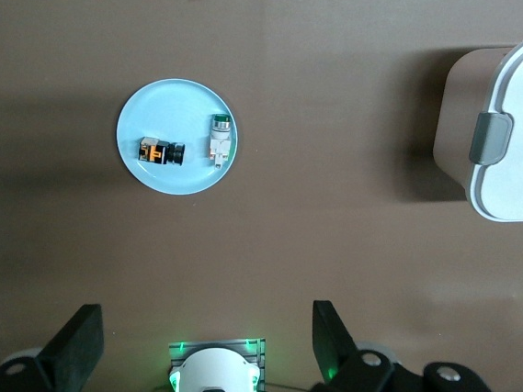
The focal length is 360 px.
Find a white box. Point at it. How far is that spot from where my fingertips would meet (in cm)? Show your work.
Where the fingertips would meet: pixel (210, 310), depth ≈ 16.4 cm
White box: pixel (498, 144), depth ≈ 42.7 cm
Forward = object depth - fingertip depth = 42.7 - 16.4 = 26.3 cm
Right of the fingertips ≈ 33.2 cm
Down from the fingertips ≈ -10.0 cm
Total distance = sqrt(forward^2 + right^2 + down^2) = sqrt(26.3^2 + 33.2^2 + (-10.0)^2) = 43.5 cm
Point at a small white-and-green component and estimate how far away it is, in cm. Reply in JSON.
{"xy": [219, 140], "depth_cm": 53.5}
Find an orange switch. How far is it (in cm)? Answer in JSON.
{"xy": [163, 152], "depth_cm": 53.5}
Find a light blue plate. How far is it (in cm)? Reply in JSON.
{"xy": [176, 107], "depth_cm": 54.8}
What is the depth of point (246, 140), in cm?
57.4
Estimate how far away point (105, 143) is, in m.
0.565
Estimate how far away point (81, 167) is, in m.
0.577
